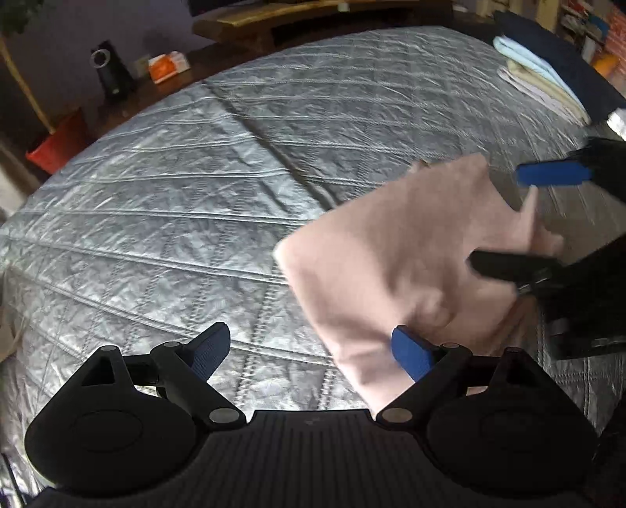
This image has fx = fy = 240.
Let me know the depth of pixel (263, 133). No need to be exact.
Approximately 26 centimeters
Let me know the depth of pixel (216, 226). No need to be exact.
Approximately 20 centimeters
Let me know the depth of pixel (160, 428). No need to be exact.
Approximately 5 centimeters
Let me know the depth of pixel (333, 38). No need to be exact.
Approximately 40 centimeters
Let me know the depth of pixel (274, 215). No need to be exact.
Approximately 20 centimeters
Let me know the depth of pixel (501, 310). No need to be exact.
Approximately 13 centimeters
